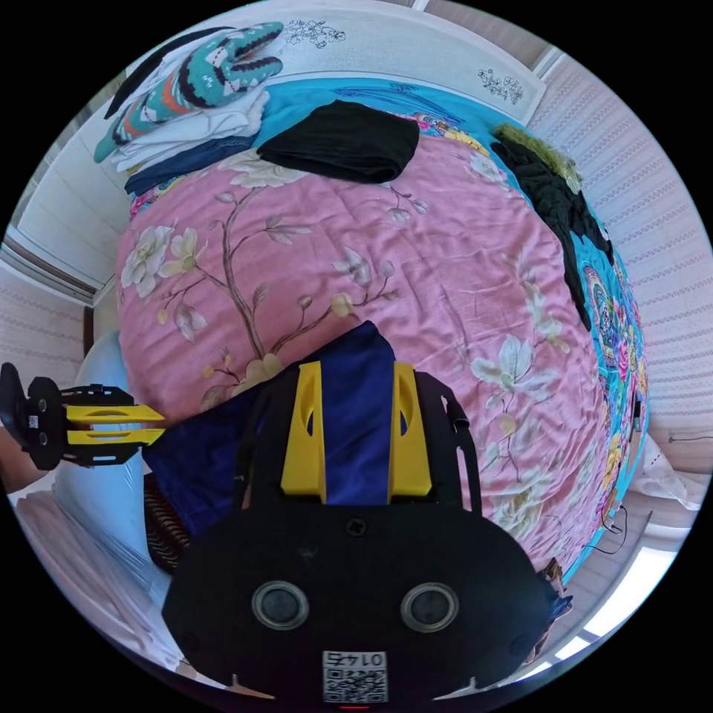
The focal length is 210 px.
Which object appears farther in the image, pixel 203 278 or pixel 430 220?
pixel 430 220

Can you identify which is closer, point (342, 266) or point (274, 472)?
point (274, 472)

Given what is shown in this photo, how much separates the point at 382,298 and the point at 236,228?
0.704 ft

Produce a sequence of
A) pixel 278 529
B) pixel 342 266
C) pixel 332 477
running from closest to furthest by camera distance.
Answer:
pixel 278 529, pixel 332 477, pixel 342 266

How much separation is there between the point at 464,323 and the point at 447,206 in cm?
20.2

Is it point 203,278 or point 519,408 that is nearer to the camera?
point 203,278

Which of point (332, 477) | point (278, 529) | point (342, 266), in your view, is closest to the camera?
point (278, 529)

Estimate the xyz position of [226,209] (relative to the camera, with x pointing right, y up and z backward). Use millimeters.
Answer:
(-183, 215, -211)

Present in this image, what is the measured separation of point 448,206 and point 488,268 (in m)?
0.122

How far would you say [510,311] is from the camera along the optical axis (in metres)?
0.253

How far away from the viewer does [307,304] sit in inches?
8.72

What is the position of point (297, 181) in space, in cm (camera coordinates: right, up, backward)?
(-9.1, 27.7, -23.9)

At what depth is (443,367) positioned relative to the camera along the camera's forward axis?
0.242m

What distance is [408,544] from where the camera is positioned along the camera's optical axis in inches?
1.54

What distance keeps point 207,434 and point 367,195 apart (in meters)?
0.376

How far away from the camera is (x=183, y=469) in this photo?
0.182 metres

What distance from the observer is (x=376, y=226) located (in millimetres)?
243

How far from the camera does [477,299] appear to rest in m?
0.249

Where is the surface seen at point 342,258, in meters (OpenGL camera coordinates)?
(-0.017, 0.128, -0.235)

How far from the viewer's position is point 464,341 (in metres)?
0.247

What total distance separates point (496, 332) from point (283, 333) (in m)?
0.275

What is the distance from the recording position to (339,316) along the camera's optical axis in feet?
0.742

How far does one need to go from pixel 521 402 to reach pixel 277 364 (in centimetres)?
35.2
